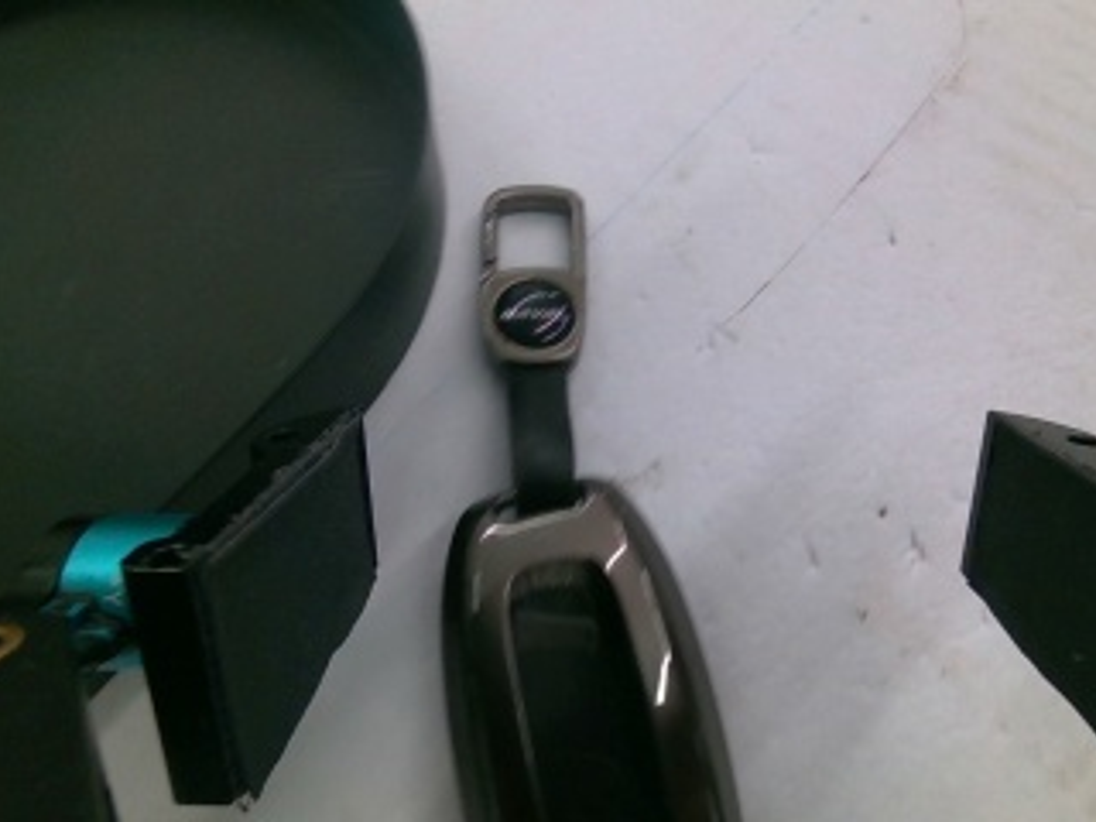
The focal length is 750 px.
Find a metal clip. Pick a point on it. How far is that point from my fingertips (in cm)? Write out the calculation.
Where the fingertips would meet: pixel (659, 460), depth ~ 11.4 cm
Metal clip: pixel (532, 299), depth ~ 14.5 cm
Forward = object depth - fingertip depth = 14.5 - 11.4 = 3.1 cm
Right of the fingertips ~ -2.2 cm
Down from the fingertips ~ -2.9 cm
Distance = sqrt(forward**2 + right**2 + down**2) = sqrt(3.1**2 + (-2.2)**2 + (-2.9)**2) = 4.8 cm
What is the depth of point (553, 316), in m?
0.144
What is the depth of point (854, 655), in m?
0.135
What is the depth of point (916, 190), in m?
0.171
